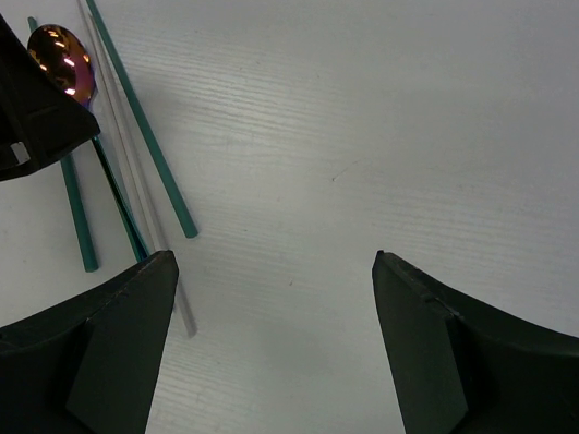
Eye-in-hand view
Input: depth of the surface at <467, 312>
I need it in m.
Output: The surface at <467, 312> sits about 0.090 meters away.
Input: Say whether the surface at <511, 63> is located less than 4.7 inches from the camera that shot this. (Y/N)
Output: N
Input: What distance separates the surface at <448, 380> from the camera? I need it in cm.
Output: Looks like 8.5 centimeters.
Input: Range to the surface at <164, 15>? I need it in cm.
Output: Close to 28.4 centimeters.
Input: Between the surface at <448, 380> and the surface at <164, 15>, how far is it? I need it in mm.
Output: Best guess: 285 millimeters.
